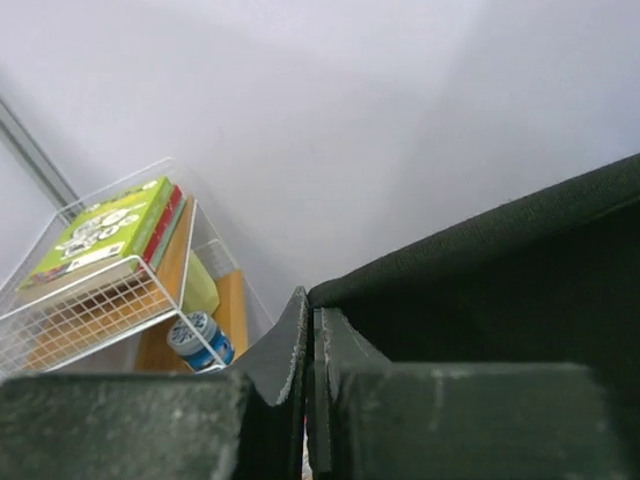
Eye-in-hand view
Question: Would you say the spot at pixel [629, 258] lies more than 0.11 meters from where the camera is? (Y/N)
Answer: Y

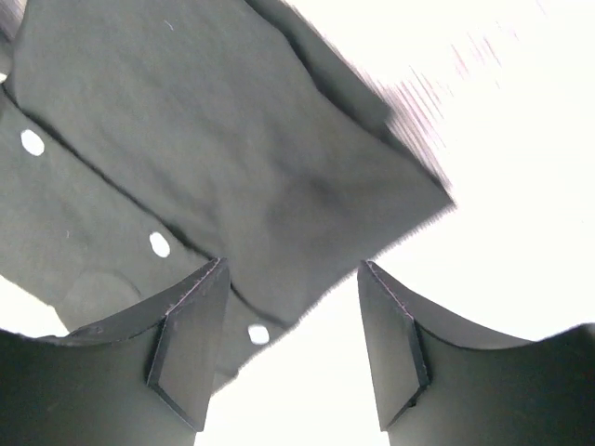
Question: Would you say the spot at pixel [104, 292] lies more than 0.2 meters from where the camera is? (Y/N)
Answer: Y

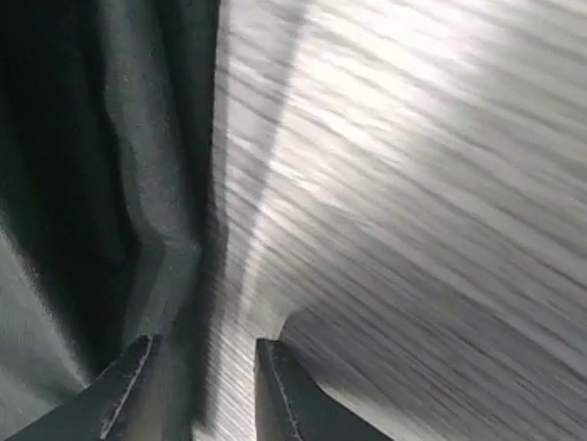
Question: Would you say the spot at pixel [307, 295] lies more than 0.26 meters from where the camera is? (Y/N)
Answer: N

